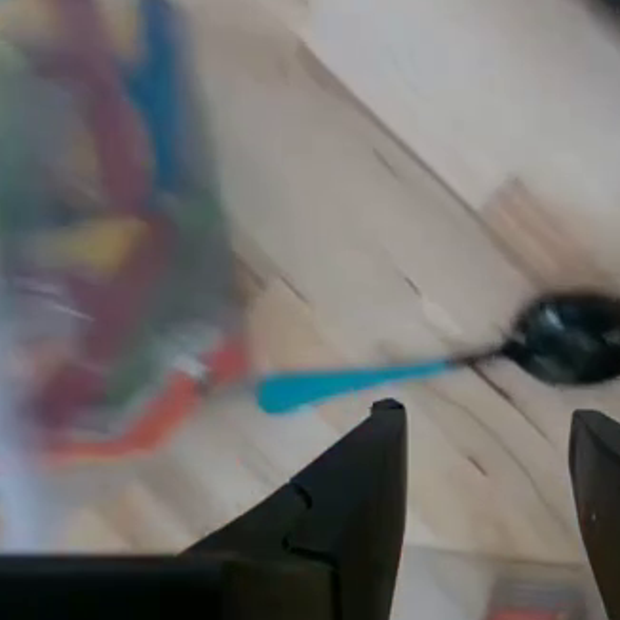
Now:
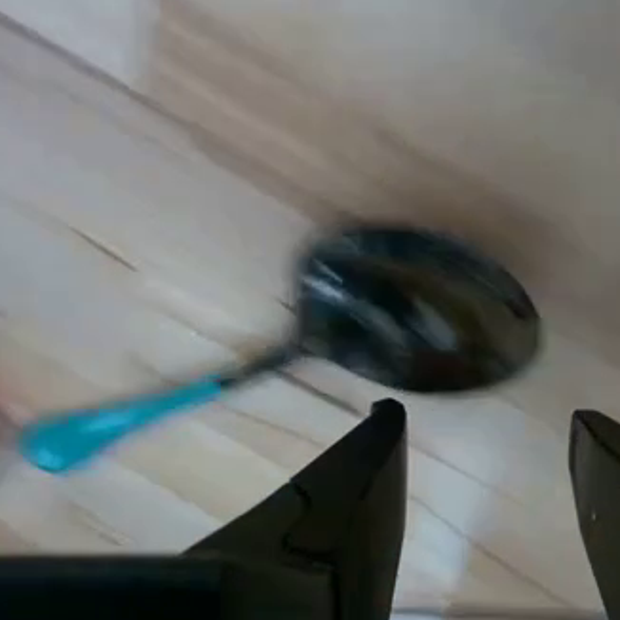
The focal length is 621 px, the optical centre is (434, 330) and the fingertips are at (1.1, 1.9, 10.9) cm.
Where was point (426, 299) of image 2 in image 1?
[594, 338]
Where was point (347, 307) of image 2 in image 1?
[558, 334]
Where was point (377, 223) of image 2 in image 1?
[570, 299]
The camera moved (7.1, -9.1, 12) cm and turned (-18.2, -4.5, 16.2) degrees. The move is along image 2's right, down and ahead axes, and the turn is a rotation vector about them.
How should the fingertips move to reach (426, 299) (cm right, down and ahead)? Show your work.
In image 1: (594, 338)
Lens distortion: small
Without the rotation = (594, 338) rotated by (18.2, 4.5, -16.2) degrees = (625, 77)
Parallax in y = 77 - 299 = -222 px
Pixels from centre = 77 - 330 = -253 px
Depth = (focal length * move down - pixels from centre * move ahead) / parallax = (621 * (-9.1) - (-253) * 12) / (-222) = (-5651.1 - (-3036)) / (-222) = -2615.1 / (-222) = 11.8 cm
Right of the camera = (x - centre x) * depth / focal length = (426 - 434) * 11.8 / 621 = -0.2 cm
Down from the camera = (y - centre y) * depth / focal length = (299 - 330) * 11.8 / 621 = -0.6 cm
From the fingertips = (right, down, depth) - fingertips = (-0.2, -0.6, 11.8) - (1.1, 1.9, 10.9) = (-1.3, -2.5, 0.9) cm
Is that point where the fingertips would close? no
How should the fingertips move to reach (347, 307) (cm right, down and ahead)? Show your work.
In image 1: (558, 334)
Lens distortion: small
Without the rotation = (558, 334) rotated by (18.2, 4.5, -16.2) degrees = (585, 85)
Parallax in x = 585 - 347 = 238 px
Pixels from centre = 585 - 434 = 151 px
Depth = (focal length * move right - pixels from centre * move ahead) / parallax = (621 * 7.1 - 151 * 12) / 238 = (4409.1 - 1812) / 238 = 2597.1 / 238 = 10.9 cm
Right of the camera = (x - centre x) * depth / focal length = (347 - 434) * 10.9 / 621 = -1.5 cm
Down from the camera = (y - centre y) * depth / focal length = (307 - 330) * 10.9 / 621 = -0.4 cm
From the fingertips = (right, down, depth) - fingertips = (-1.5, -0.4, 10.9) - (1.1, 1.9, 10.9) = (-2.6, -2.3, 0.0) cm
Is that point where the fingertips would close? no
